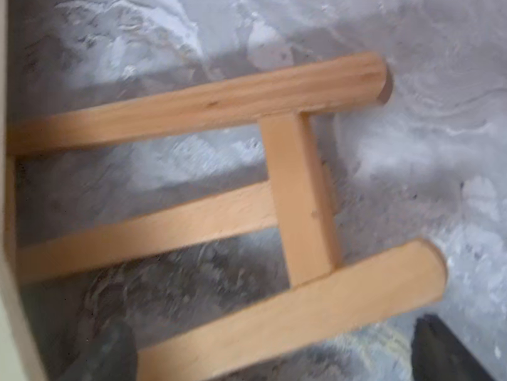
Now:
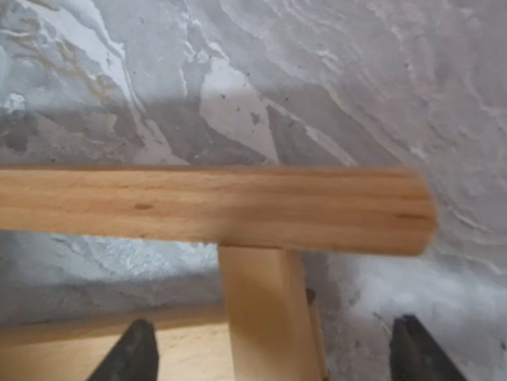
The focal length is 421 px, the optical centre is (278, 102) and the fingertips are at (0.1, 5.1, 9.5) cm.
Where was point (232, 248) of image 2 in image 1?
[267, 117]
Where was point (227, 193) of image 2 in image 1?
[263, 85]
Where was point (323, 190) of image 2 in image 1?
[321, 71]
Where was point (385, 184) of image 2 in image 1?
[355, 59]
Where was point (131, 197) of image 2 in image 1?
[205, 99]
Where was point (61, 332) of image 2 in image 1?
[163, 212]
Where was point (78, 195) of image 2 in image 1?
[173, 105]
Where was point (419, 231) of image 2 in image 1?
[379, 82]
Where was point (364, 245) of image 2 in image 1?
[347, 99]
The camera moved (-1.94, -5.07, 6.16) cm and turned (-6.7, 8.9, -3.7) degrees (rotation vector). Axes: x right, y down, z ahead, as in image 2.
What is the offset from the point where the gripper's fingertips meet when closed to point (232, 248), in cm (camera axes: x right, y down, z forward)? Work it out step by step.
Same point in image 1: (267, 117)
Lens distortion: small
With the camera's turn undone = (267, 117) rotated by (6.7, -8.9, 3.7) degrees = (201, 65)
Shift in y = 65 - 248 = -183 px
Pixels from centre = 65 - 102 = -37 px
Depth = (focal length * move down - pixels from centre * move ahead) / shift = (421 * (-5.07) - (-37) * 6.16) / (-183) = (-2134.47 - (-227.92)) / (-183) = -1906.55 / (-183) = 10.4 cm
Right of the camera ≈ -1.1 cm
Down from the camera ≈ 3.3 cm
From the fingertips = (right, down, depth) - fingertips = (-1.1, 3.3, 10.4) - (0.1, 5.1, 9.5) = (-1.2, -1.8, 0.9) cm
Between the fingers? no
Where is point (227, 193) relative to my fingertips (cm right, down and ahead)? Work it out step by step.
Same point in image 1: (263, 85)
Lens distortion: small
With the camera's turn undone = (263, 85) rotated by (6.7, -8.9, 3.7) degrees = (199, 31)
Shift in y = 31 - 193 = -162 px
Pixels from centre = 31 - 102 = -71 px
Depth = (focal length * move down - pixels from centre * move ahead) / shift = (421 * (-5.07) - (-71) * 6.16) / (-162) = (-2134.47 - (-437.36)) / (-162) = -1697.11 / (-162) = 10.5 cm
Right of the camera ≈ -1.3 cm
Down from the camera ≈ 2.1 cm
From the fingertips = (right, down, depth) - fingertips = (-1.3, 2.1, 10.5) - (0.1, 5.1, 9.5) = (-1.4, -3.0, 1.0) cm
Between the fingers? no
